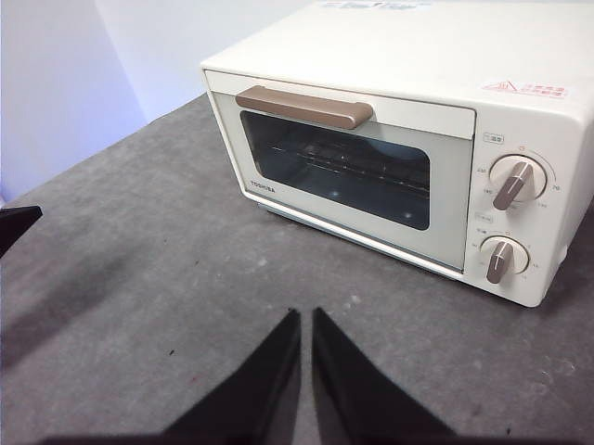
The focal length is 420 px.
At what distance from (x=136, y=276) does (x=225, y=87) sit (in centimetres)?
25.1

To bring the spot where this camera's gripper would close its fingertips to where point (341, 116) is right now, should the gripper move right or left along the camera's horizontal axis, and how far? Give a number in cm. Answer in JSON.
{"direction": "right", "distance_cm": 2.8}

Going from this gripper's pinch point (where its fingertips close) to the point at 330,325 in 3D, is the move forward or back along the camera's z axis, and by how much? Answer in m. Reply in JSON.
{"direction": "back", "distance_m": 0.017}

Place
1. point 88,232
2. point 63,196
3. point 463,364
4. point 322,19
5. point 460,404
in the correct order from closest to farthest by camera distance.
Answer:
point 460,404 → point 463,364 → point 322,19 → point 88,232 → point 63,196

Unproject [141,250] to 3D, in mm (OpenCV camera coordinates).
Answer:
(-213, 39, 548)

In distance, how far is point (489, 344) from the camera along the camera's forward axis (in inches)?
14.30

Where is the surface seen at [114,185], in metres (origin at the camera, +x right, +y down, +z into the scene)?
(-0.312, -0.058, 0.691)

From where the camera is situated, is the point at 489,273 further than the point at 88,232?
No

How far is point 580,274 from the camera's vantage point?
401 mm

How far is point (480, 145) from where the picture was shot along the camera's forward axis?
289 millimetres

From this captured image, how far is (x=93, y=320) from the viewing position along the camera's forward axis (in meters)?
0.47

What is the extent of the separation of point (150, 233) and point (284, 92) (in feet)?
0.99

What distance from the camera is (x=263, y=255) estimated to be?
0.50 m

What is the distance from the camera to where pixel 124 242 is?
569 mm

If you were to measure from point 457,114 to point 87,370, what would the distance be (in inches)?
16.16

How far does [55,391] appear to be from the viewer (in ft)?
1.33

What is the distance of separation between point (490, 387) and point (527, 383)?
2.8 cm

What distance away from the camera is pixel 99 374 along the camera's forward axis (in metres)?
0.41

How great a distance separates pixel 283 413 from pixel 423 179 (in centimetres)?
29.5

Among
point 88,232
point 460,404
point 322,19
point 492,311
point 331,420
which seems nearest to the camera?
point 331,420

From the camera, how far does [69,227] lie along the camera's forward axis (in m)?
0.62

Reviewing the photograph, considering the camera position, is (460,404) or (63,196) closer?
(460,404)

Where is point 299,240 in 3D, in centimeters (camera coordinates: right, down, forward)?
(-0.6, 2.4, 51.0)

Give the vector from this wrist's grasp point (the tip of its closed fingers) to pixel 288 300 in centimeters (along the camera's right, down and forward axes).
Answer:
(-1.8, 5.4, 31.7)

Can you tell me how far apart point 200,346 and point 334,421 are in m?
0.36

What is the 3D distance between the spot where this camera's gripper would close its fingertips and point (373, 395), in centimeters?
4.9

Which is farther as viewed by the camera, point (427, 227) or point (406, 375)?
point (427, 227)
